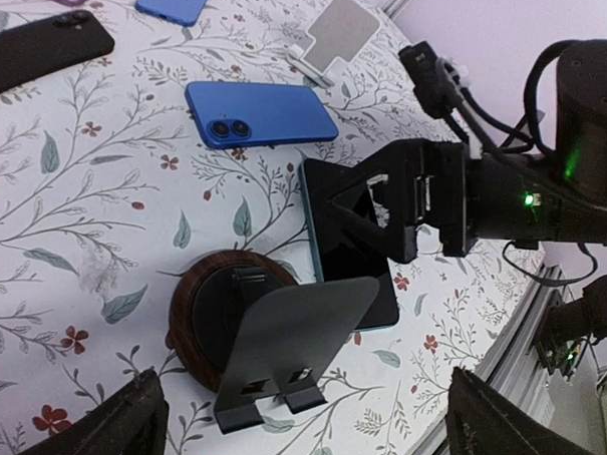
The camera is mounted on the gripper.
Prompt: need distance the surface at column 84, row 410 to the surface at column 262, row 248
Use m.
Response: around 0.153 m

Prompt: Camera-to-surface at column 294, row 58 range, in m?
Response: around 0.352 m

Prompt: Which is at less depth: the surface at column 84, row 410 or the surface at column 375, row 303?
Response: the surface at column 84, row 410

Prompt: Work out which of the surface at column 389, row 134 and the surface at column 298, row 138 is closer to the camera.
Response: the surface at column 298, row 138

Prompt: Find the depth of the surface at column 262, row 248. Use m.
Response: around 0.234 m

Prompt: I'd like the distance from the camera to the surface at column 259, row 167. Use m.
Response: around 0.266 m

